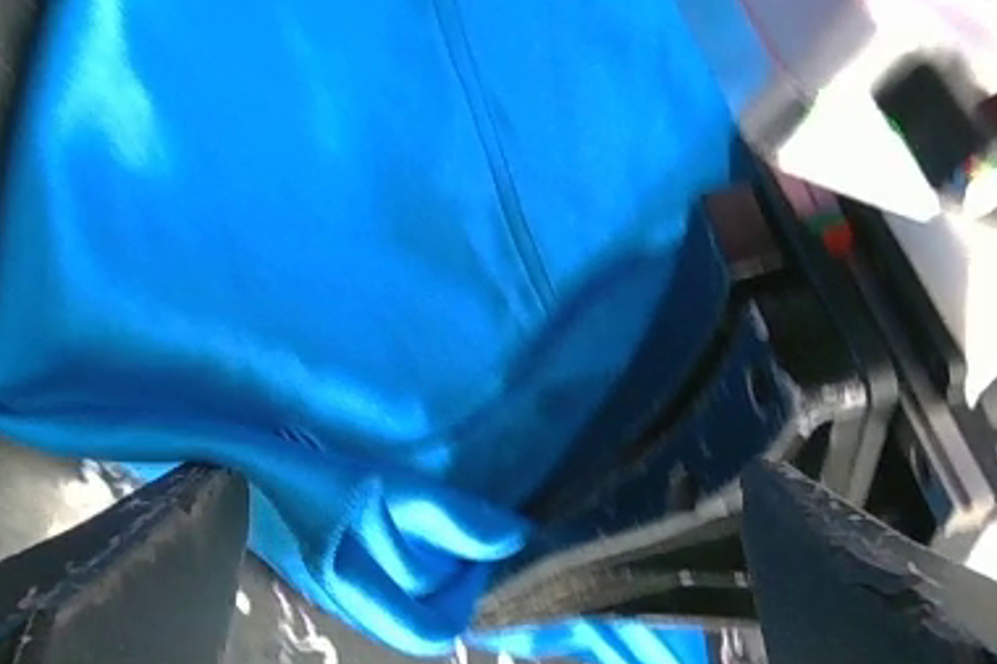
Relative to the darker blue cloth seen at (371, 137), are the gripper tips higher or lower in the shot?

lower

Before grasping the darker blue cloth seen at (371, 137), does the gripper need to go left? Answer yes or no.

yes

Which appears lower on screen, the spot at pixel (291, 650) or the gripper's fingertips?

the spot at pixel (291, 650)

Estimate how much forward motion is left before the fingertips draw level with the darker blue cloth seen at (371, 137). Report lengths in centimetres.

approximately 8cm

